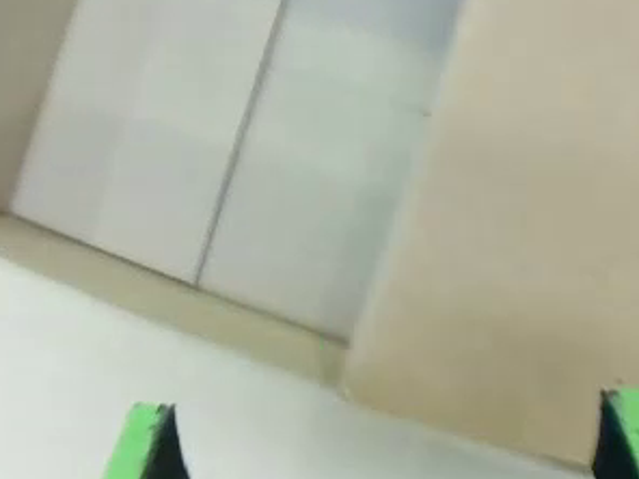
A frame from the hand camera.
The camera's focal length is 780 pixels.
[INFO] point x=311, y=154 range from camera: 0.386 m
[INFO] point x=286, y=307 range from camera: 0.390 m
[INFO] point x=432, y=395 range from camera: 0.245 m
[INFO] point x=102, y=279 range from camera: 0.351 m
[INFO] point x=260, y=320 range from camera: 0.375 m
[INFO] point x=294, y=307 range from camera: 0.389 m
